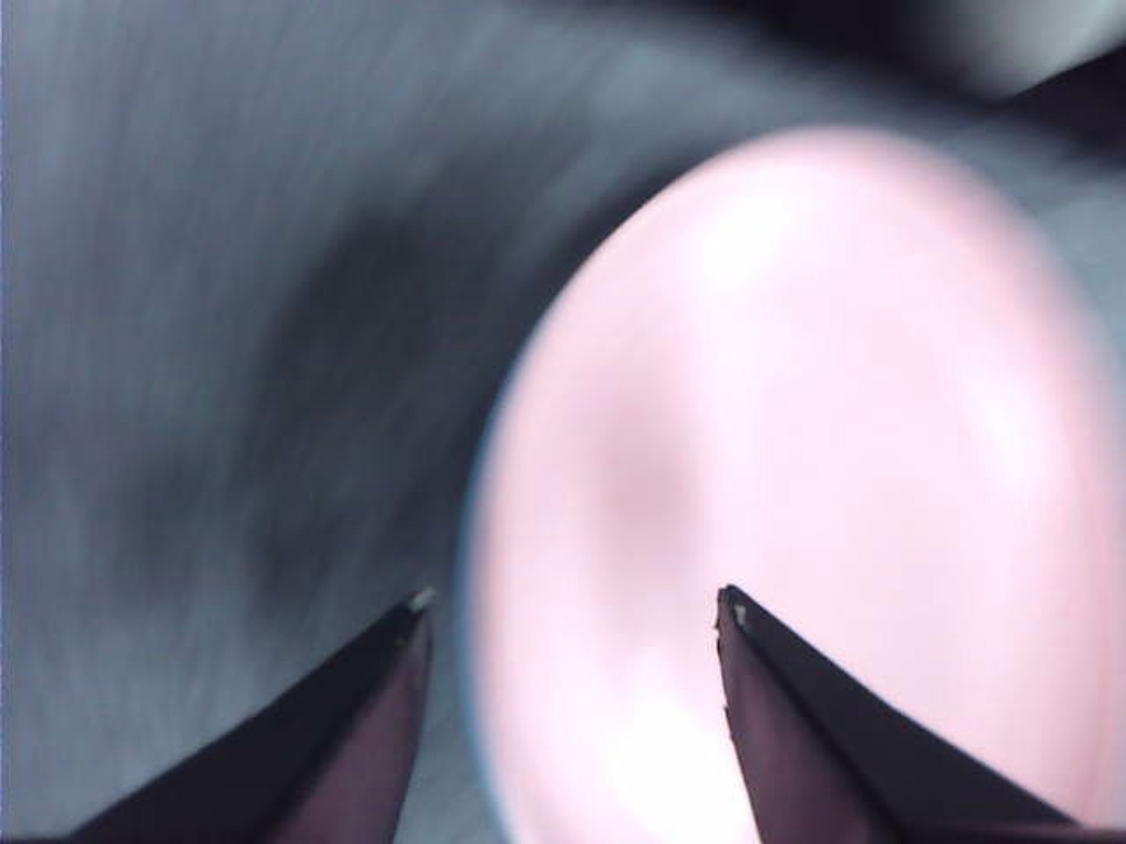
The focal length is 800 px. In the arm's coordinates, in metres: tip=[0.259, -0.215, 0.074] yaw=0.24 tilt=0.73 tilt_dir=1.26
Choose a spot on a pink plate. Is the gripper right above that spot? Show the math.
Pink plate: pixel (792, 458)
Where the gripper would land: (472, 618)
Error right in the image ≈ 0.085 m
Error up in the image ≈ 0.041 m
Image right, in the arm's axes = (cos(yaw), sin(yaw)) = (cos(0.24), sin(0.24)) = (0.971, 0.238)
Image up, in the arm's axes = (-sin(yaw), cos(yaw)) = (-0.238, 0.971)
Move = error right × image right + error up × image up = 0.085 × (0.971, 0.238) + 0.041 × (-0.238, 0.971) = (0.073, 0.060) m
Goal = tip + move = (0.259, -0.215) + (0.073, 0.060) = (0.332, -0.155) m
Distance to move = √(0.073² + 0.060²) = 0.094 m
Lined up (within 0.02 m)? 0.094 ≥ 0.02, so no
